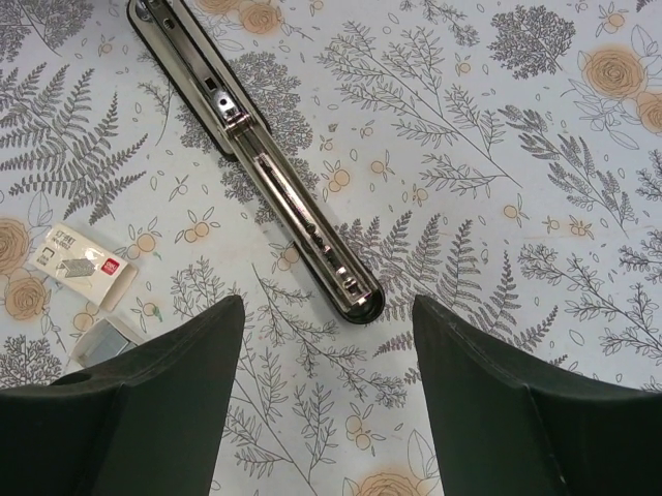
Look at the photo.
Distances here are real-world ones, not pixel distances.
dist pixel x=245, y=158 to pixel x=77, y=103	14.4 cm
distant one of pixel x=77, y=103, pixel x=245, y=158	pixel x=77, y=103
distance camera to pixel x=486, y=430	8.0 cm
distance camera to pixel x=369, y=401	23.1 cm
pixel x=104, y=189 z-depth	26.9 cm
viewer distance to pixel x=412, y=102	27.4 cm
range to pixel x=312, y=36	29.0 cm
